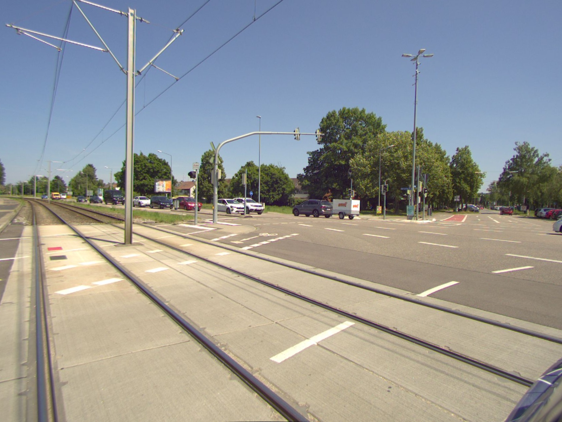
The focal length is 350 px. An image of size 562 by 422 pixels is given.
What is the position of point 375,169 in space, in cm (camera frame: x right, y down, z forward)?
(1311, -555, 4905)

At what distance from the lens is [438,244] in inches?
464

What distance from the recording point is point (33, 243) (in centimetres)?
1088

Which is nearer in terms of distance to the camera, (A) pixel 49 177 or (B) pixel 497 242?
(B) pixel 497 242

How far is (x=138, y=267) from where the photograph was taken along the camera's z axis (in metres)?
7.48

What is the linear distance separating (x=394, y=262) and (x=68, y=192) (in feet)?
258

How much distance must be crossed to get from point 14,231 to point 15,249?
18.7 feet

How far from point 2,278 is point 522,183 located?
97.0 m

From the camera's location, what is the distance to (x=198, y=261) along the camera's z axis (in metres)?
8.44

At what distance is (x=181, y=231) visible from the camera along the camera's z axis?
1601 cm

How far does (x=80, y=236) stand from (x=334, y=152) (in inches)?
2286

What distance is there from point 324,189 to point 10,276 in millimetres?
67916

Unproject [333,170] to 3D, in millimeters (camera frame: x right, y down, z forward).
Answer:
(11174, -8313, 74903)

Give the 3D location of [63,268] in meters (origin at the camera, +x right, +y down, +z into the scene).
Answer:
(-4.58, 1.16, 7.19)

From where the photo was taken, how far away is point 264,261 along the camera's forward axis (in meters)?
8.61

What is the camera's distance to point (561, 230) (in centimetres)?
1912

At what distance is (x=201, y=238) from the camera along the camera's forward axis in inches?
524

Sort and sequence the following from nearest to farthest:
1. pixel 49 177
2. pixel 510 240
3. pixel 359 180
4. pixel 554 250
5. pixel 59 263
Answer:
pixel 59 263, pixel 554 250, pixel 510 240, pixel 359 180, pixel 49 177

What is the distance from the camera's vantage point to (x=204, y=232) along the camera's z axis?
600 inches

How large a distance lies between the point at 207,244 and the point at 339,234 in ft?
20.0

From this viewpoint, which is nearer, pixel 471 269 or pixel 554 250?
pixel 471 269

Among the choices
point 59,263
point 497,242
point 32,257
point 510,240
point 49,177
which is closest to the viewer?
point 59,263

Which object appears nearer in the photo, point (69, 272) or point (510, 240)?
point (69, 272)
